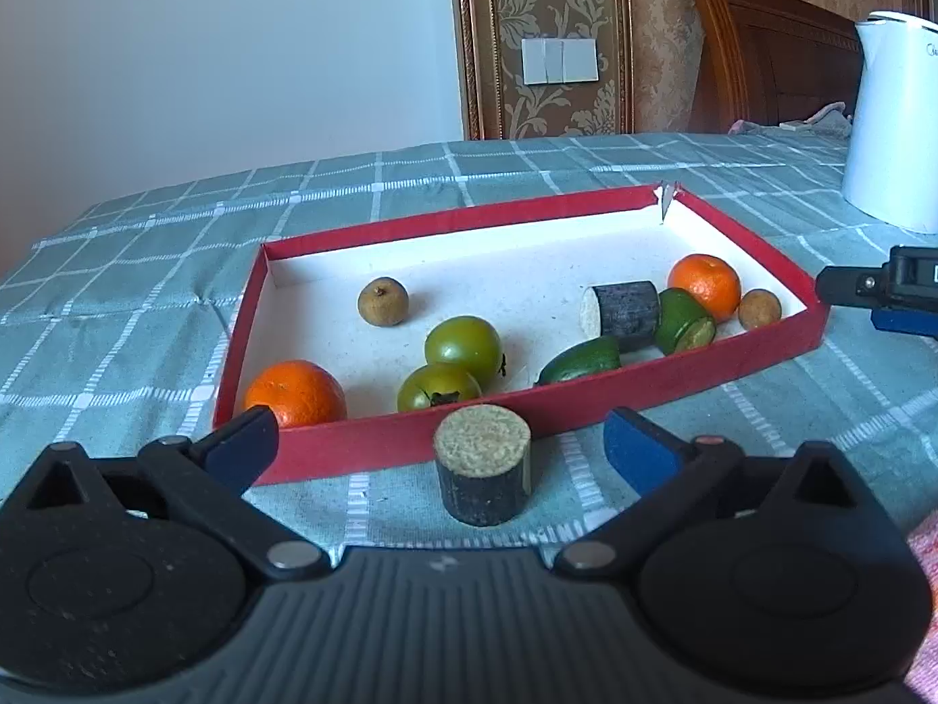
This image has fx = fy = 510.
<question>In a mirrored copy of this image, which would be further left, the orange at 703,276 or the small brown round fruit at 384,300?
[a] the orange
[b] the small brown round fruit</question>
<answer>[a] the orange</answer>
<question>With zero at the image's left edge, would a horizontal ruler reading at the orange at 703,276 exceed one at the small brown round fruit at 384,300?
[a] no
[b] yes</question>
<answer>[b] yes</answer>
